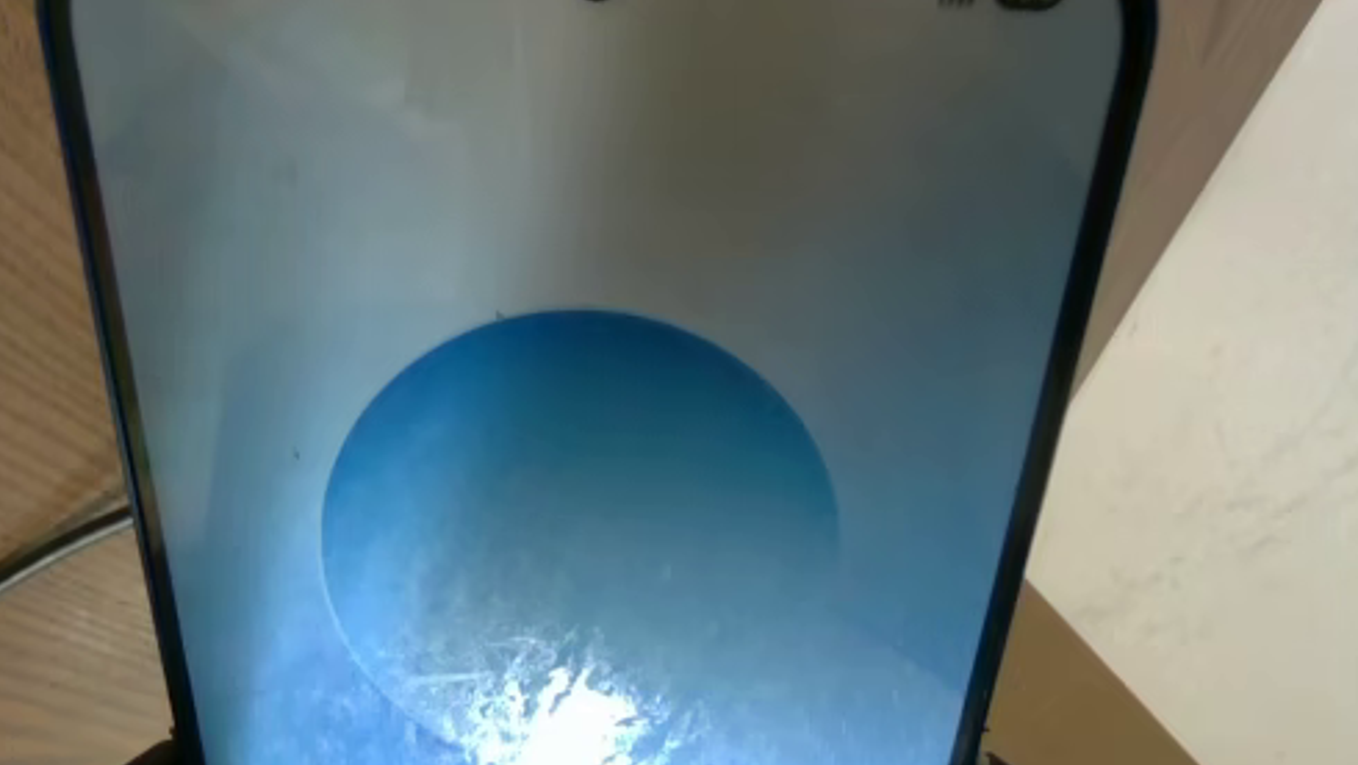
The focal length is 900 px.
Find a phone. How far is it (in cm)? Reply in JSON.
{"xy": [591, 261], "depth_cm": 6.9}
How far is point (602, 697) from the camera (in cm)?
8.1
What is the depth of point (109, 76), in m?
0.064
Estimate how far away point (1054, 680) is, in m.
0.907
